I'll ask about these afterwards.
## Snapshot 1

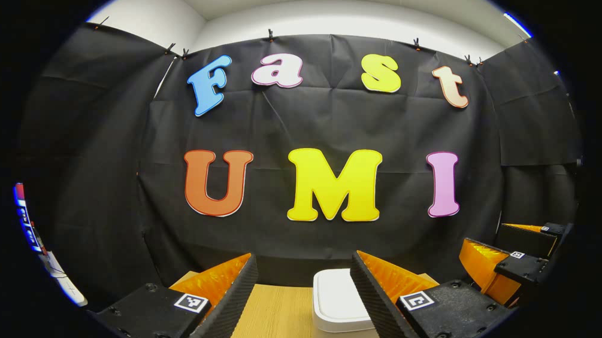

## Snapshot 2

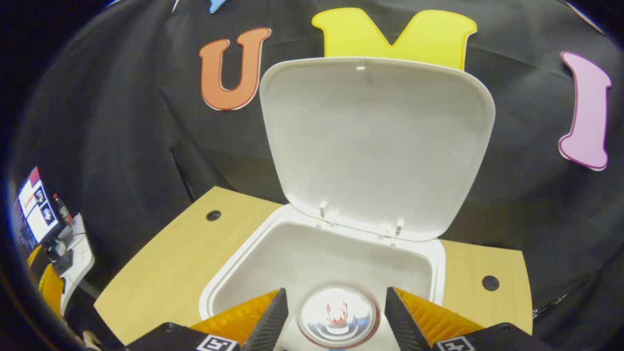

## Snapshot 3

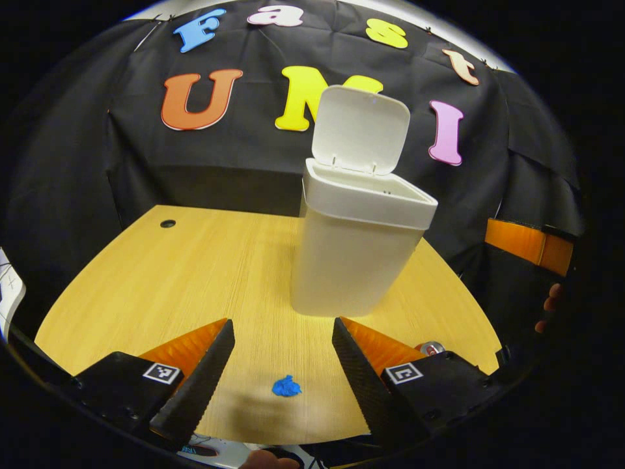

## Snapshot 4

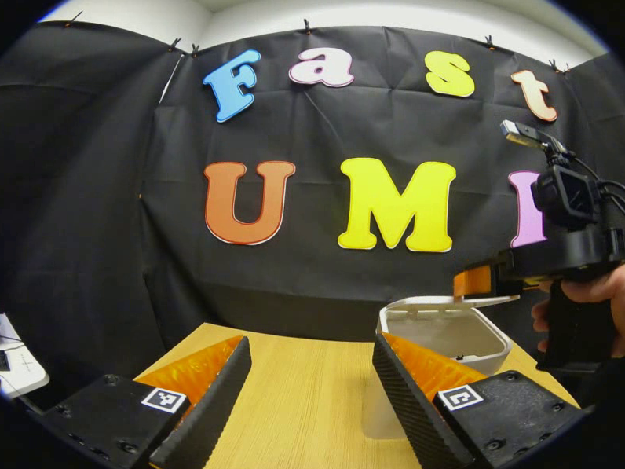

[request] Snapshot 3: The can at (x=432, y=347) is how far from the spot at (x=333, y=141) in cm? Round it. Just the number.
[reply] 43
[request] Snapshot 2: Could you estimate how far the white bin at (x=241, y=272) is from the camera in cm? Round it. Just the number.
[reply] 19
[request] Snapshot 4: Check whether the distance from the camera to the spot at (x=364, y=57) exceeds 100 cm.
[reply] no
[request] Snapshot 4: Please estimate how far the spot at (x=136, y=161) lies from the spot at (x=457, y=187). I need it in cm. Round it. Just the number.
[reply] 99
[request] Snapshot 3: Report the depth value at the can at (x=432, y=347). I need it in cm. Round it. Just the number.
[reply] 25
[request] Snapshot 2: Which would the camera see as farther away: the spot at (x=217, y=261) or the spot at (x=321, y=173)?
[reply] spot at (x=217, y=261)
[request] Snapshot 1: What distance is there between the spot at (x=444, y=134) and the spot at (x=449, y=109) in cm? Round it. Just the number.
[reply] 15
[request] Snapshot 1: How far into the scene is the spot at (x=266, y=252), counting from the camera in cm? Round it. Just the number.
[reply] 59
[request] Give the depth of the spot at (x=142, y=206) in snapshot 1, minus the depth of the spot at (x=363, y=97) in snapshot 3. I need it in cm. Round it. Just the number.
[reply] 31
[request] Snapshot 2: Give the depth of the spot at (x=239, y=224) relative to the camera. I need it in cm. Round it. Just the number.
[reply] 62
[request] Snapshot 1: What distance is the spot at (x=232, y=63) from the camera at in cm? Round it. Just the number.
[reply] 65
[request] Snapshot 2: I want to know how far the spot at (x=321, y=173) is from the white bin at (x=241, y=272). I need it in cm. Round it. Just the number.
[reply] 14
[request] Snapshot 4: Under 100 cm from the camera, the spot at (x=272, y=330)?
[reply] yes
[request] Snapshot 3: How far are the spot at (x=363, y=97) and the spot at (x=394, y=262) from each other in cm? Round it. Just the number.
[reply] 31
